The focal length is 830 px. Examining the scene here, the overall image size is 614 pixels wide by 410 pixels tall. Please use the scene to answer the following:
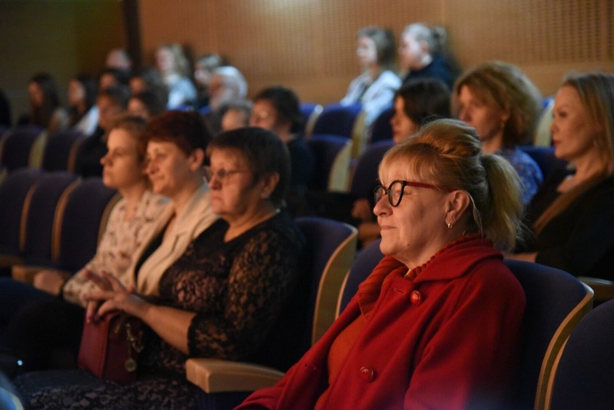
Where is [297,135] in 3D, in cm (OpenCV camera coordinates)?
(-5, -40, 469)

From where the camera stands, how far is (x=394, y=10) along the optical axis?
7.07 m

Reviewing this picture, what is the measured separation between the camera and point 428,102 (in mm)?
3521

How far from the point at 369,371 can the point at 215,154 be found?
1.07m

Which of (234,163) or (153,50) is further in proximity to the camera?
(153,50)

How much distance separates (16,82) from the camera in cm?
1074

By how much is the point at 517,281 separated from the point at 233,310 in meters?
0.92

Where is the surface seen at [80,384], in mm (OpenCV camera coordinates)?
(-664, 526, 2421)

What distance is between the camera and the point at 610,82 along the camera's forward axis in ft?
8.84

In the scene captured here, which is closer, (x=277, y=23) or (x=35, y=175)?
(x=35, y=175)

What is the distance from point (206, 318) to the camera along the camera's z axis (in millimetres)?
2338

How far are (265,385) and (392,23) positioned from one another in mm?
5362

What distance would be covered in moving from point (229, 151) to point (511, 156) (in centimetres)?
114

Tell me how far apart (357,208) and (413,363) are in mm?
2183

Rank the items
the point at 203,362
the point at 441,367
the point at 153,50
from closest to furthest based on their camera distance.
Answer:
1. the point at 441,367
2. the point at 203,362
3. the point at 153,50

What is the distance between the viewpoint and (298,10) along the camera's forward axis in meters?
7.94

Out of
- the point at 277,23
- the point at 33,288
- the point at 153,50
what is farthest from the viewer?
the point at 153,50

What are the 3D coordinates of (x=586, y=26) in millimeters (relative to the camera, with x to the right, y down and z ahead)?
(1889, -1204, 5610)

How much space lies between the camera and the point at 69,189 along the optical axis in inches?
158

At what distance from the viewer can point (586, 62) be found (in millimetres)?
5653

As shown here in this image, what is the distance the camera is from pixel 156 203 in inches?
124

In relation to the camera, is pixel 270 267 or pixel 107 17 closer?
pixel 270 267

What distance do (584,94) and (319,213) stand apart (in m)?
1.49
